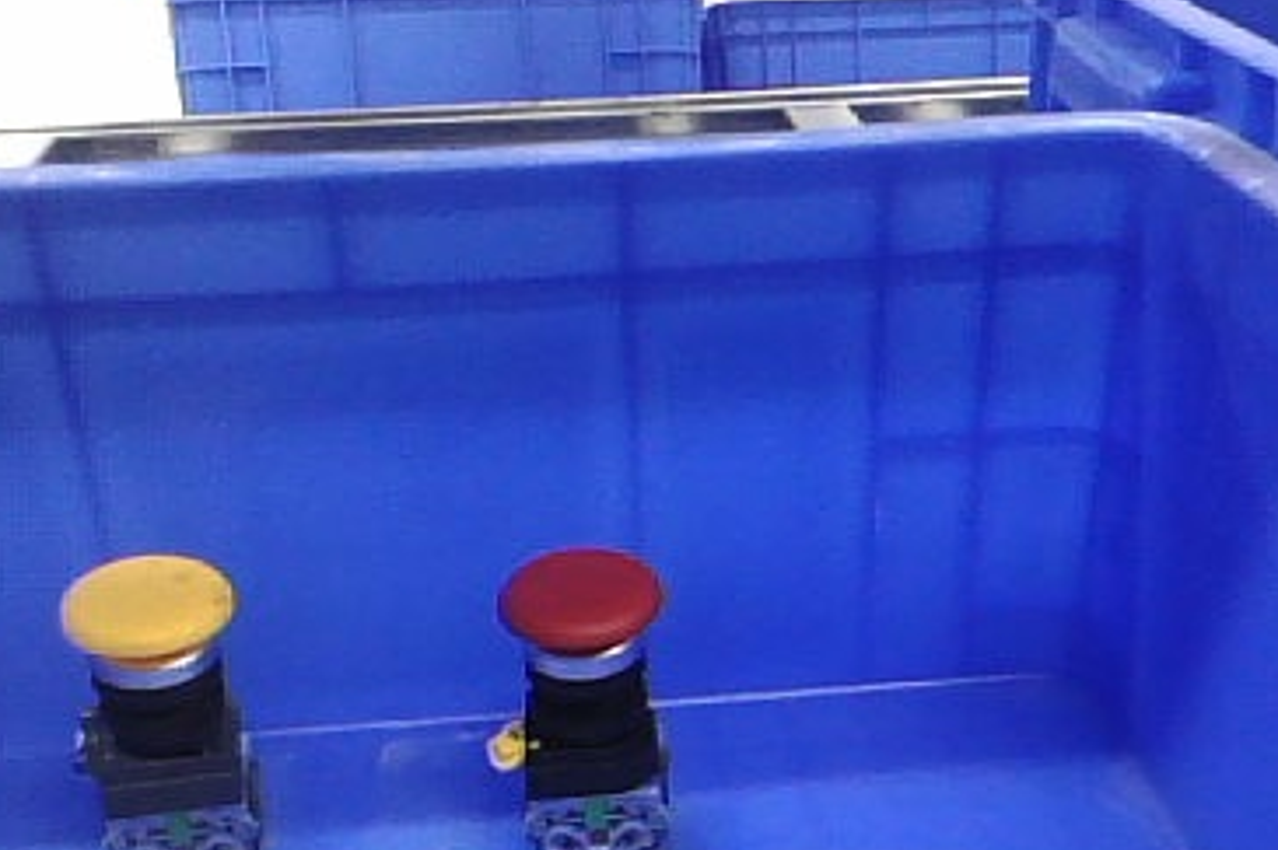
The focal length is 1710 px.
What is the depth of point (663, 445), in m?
0.435
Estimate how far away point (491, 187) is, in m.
0.399
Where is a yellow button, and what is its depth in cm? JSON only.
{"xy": [148, 620], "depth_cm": 38.1}
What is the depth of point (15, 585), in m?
0.438
